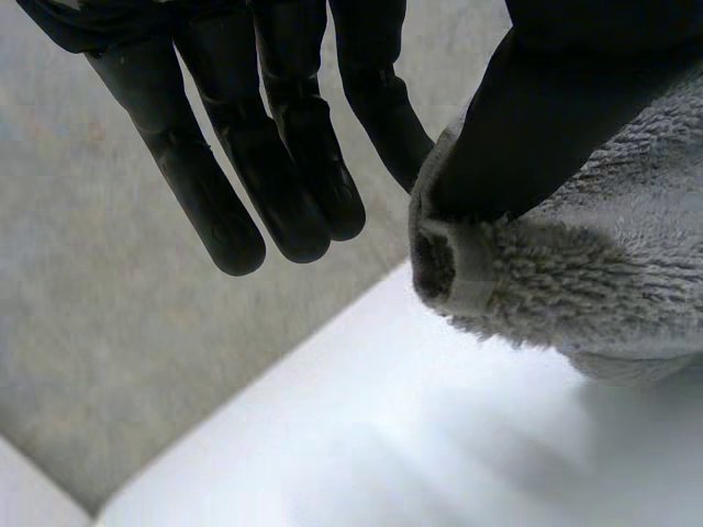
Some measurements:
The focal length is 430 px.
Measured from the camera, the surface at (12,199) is 20.9 inches away.
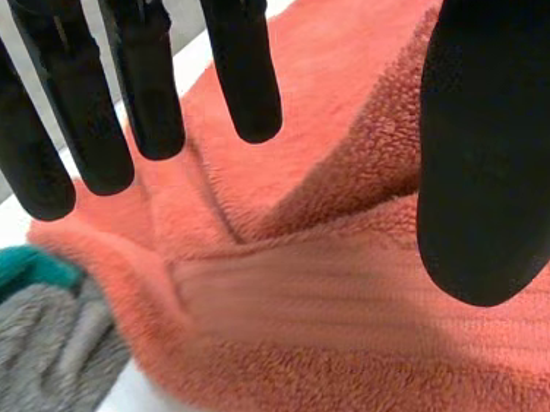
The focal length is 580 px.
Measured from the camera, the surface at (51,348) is 8.8 inches away.
